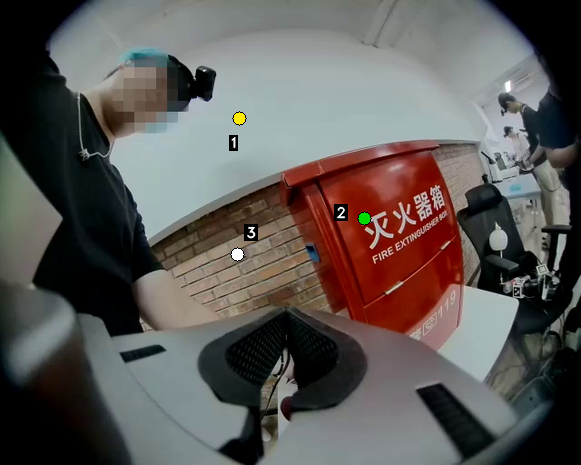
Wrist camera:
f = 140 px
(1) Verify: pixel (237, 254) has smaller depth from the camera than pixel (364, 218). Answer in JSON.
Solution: {"result": false}
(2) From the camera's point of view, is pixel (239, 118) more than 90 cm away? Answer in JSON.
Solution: {"result": false}
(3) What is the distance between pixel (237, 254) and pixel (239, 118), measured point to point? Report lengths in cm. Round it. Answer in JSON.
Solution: {"result_cm": 59}
